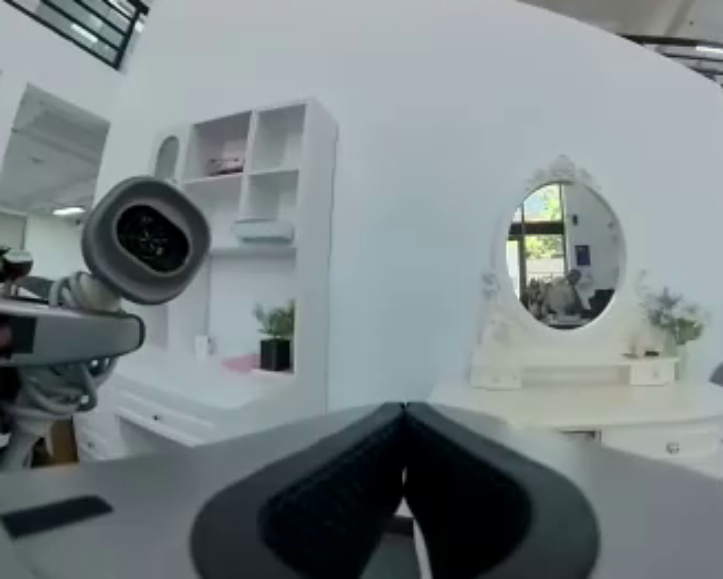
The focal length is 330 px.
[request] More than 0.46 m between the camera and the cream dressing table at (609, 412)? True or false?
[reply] true
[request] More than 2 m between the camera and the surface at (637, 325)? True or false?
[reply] false
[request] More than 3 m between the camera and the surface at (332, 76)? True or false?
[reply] false
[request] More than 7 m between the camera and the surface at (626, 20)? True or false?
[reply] false
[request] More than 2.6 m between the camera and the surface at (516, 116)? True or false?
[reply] false
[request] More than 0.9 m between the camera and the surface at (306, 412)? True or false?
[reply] true
